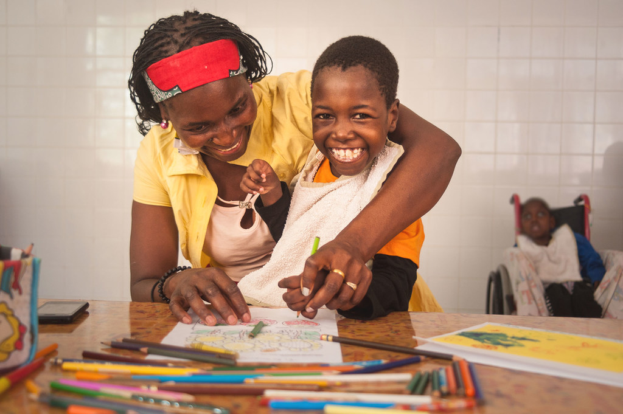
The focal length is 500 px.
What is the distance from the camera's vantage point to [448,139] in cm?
118

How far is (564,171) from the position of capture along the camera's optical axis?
3.21 meters

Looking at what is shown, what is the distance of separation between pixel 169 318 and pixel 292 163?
0.59 m

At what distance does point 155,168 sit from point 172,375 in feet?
2.80

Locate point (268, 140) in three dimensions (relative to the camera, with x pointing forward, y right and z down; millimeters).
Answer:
(1380, -118, -184)

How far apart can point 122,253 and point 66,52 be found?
54.2 inches

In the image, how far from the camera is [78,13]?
3.28 metres

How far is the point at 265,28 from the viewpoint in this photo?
3252 millimetres

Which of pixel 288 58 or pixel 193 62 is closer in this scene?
pixel 193 62

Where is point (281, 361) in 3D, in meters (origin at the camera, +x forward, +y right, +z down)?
(0.64, -0.04, 0.20)

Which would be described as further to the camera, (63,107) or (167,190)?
(63,107)

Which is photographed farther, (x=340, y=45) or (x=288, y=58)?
(x=288, y=58)

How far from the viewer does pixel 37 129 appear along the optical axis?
3338mm

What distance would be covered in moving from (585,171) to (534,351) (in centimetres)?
293

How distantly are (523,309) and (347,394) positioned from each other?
2455mm

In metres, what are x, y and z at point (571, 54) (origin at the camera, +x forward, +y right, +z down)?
(3.17, 1.64, -0.96)

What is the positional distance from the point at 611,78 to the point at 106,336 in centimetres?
342

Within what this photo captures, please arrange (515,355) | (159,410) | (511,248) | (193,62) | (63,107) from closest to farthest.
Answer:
(159,410) < (515,355) < (193,62) < (511,248) < (63,107)

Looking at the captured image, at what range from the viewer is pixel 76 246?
11.1 feet

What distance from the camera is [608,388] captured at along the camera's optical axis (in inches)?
22.6

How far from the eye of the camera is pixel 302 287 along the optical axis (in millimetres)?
812

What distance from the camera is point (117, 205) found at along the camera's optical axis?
336 cm

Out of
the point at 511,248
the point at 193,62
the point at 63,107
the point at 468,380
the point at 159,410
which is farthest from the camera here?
the point at 63,107
